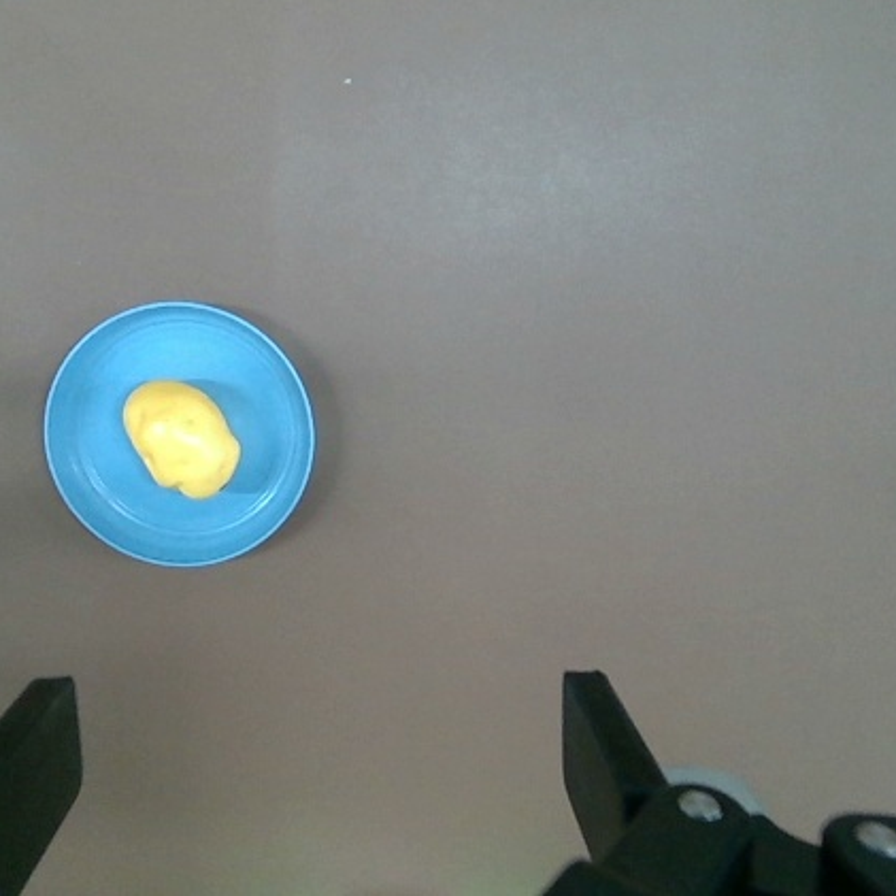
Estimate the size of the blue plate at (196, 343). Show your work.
True size ≈ 19.8 cm
Edge pixels: (45, 434), (313, 434)
Size in pixels = 313 - 45 = 268 px
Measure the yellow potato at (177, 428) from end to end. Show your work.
True size ≈ 8.9 cm
Edge pixels: (151, 384), (215, 493)
Size in pixels = sqrt((215 - 151)^2 + (493 - 384)^2) = 126 px
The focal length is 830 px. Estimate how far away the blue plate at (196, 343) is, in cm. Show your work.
Distance = focal length * true size / size in pixels = 830 * 19.8 / 268 = 61.3 cm
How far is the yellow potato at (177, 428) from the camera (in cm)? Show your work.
Distance = focal length * true size / size in pixels = 830 * 8.9 / 126 = 58.6 cm
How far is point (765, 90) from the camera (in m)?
0.58
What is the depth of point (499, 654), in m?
0.65
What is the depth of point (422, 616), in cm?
64.7
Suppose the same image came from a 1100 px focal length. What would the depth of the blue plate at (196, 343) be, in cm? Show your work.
Distance = focal length * true size / size in pixels = 1100 * 19.8 / 268 = 81.3 cm
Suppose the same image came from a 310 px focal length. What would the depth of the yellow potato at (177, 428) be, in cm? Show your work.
Distance = focal length * true size / size in pixels = 310 * 8.9 / 126 = 21.9 cm
